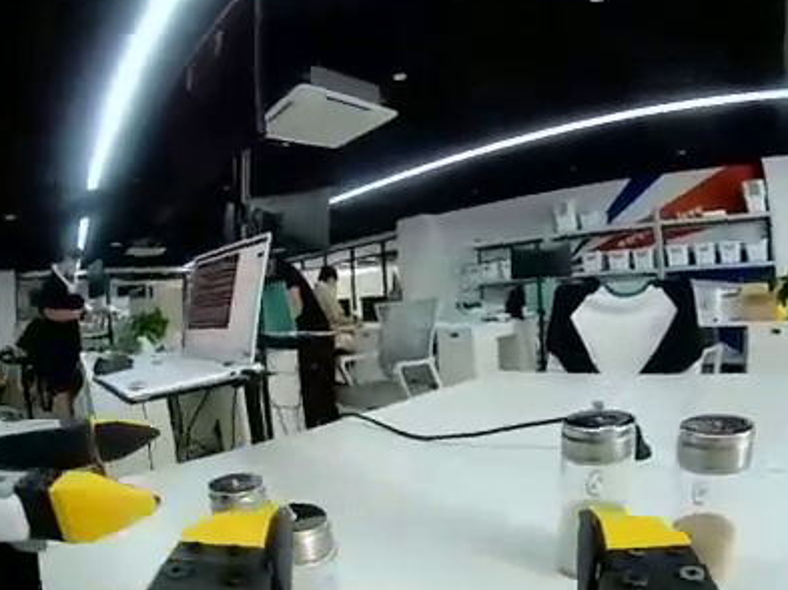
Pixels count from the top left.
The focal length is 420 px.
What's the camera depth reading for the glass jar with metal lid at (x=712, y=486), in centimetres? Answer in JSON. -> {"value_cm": 20.3}
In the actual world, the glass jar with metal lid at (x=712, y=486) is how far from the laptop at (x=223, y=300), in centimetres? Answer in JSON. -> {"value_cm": 84.5}
